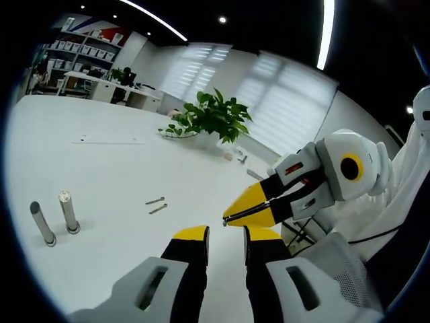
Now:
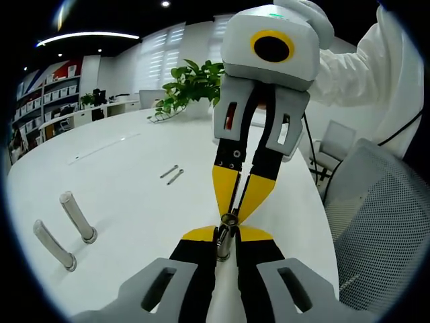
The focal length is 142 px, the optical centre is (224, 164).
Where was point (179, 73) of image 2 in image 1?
[203, 98]
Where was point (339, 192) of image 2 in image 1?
hidden
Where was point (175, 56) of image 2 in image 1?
[210, 74]
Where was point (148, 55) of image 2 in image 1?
[187, 61]
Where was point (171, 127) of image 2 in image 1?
[175, 149]
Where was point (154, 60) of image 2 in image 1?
[190, 69]
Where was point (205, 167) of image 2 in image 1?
[188, 208]
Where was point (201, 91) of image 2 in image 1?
[216, 125]
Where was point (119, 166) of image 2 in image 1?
[115, 173]
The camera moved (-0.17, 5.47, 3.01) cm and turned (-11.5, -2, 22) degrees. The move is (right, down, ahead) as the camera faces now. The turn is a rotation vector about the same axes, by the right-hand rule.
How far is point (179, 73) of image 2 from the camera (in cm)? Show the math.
In image 1: (203, 98)
Lens distortion: too large to triangulate
Depth by eye ≈ 65.9 cm
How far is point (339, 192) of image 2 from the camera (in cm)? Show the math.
In image 1: hidden, so can't triangulate
Depth by eye ≈ 21.3 cm
